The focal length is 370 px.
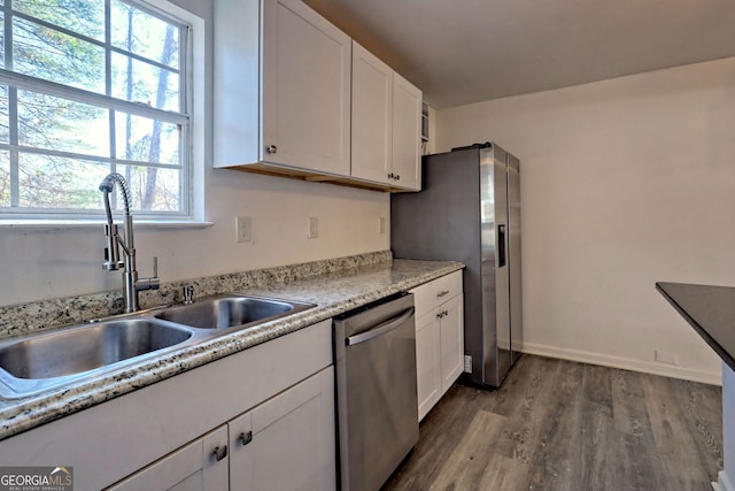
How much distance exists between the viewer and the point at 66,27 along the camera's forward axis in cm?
121

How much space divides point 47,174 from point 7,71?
0.30m

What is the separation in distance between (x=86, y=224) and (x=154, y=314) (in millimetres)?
352

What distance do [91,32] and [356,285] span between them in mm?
1361

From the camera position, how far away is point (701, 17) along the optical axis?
207 centimetres

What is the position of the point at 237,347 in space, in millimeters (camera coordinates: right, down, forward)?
(-332, 261, 934)

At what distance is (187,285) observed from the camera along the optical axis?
4.69 feet

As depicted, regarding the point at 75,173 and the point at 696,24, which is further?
the point at 696,24

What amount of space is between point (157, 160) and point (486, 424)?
215 centimetres

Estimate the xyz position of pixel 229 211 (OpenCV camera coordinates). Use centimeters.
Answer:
(-62, -15, 163)

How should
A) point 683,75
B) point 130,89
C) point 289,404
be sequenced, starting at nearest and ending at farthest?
point 289,404, point 130,89, point 683,75

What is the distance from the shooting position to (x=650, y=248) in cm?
278

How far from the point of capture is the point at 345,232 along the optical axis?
2.39 m

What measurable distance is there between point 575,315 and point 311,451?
106 inches

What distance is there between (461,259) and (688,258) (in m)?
1.68

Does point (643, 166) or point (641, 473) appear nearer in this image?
point (641, 473)

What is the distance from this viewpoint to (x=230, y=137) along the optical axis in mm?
1494

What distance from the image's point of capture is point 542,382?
2666mm

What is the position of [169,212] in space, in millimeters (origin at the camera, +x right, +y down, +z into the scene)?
(-810, -136, 1497)

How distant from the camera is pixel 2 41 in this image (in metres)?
1.09

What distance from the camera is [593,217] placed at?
2.97 metres

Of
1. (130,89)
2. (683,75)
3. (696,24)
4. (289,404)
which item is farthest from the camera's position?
(683,75)

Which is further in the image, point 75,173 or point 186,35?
point 186,35
